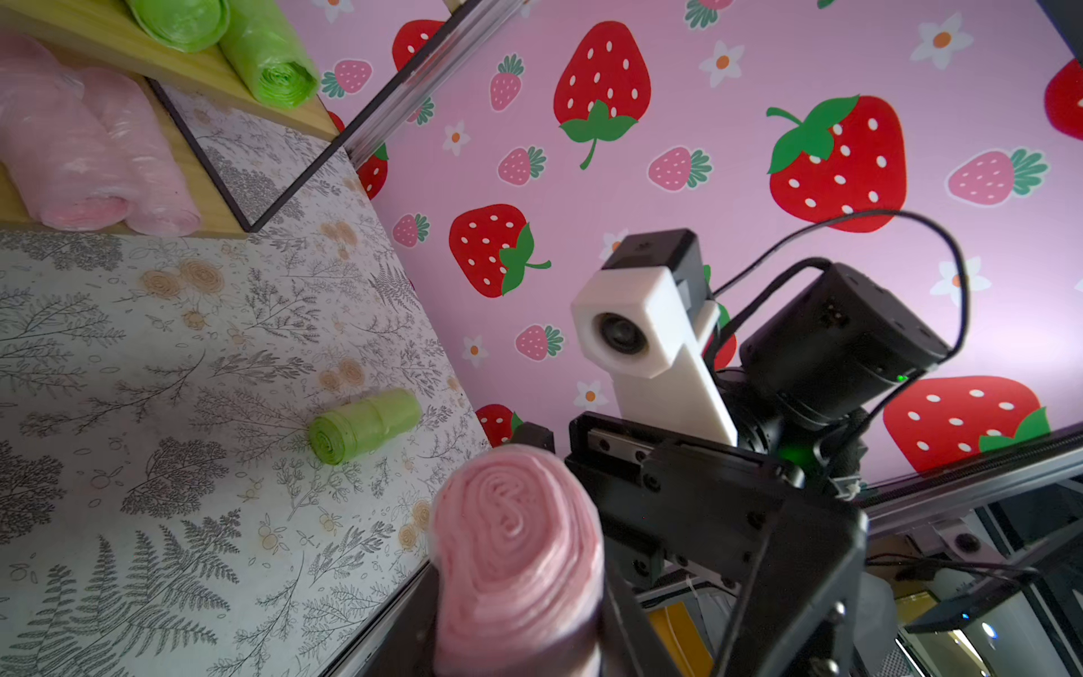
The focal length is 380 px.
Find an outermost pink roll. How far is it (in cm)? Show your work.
Position in the image: (516, 527)
Edges: (432, 560), (603, 560)
Apparent span = 603 − 432 = 171 px
Actual span ≈ 3.7 cm
Distance from the camera = focal length × actual span / apparent span = 380 × 3.7 / 171 = 8.2 cm
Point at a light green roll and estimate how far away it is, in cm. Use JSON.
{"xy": [186, 24], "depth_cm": 24.3}
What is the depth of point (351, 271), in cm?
60.0
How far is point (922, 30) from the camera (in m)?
0.508
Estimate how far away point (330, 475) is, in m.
0.405
